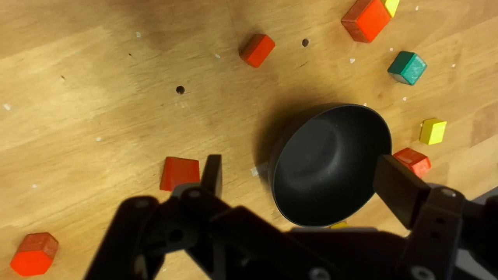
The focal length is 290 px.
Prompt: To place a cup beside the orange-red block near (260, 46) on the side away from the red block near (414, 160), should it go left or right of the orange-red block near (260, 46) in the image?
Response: left

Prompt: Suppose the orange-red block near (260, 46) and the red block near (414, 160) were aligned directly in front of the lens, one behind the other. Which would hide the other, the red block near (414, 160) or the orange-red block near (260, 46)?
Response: the orange-red block

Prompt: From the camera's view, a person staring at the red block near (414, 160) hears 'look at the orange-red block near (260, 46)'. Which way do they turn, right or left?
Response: left

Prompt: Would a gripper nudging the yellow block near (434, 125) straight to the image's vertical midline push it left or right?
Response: left

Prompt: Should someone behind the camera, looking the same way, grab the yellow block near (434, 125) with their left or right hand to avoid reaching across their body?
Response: right

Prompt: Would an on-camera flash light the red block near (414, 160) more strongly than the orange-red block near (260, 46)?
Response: no

